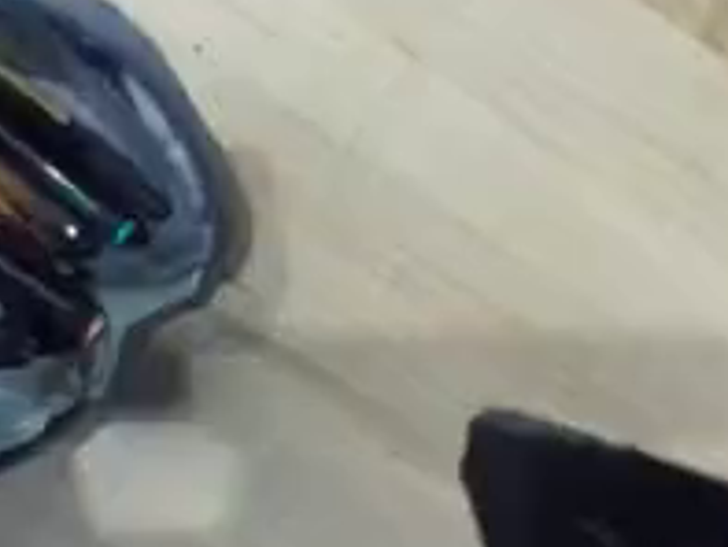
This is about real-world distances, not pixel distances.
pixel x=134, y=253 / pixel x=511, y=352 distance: 4.4 inches
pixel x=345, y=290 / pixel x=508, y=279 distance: 1.7 inches
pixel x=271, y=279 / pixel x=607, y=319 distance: 3.6 inches
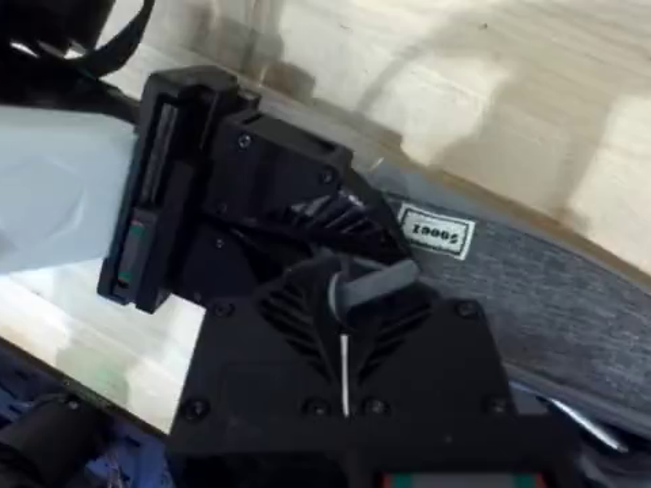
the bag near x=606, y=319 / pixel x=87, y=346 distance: 14.5 inches
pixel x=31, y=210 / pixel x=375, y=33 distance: 7.4 inches
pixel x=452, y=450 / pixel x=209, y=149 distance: 5.7 inches
